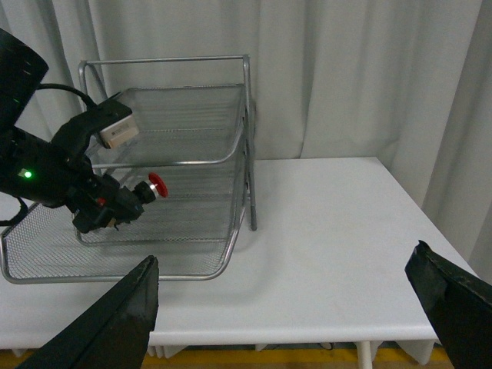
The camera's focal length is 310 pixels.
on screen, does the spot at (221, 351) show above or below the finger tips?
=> below
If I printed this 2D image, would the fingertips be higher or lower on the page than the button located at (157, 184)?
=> lower
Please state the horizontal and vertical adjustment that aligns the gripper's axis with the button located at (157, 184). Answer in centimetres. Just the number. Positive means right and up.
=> [-12.1, -12.1]
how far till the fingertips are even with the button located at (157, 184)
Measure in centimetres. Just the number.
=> 26.4
